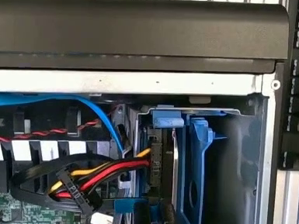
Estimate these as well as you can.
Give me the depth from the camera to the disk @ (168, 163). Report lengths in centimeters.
about 17.8 cm
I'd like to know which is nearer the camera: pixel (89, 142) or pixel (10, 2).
pixel (10, 2)
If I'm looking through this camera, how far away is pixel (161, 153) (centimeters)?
about 17.7 cm
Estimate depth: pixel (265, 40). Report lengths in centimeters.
about 16.1 cm
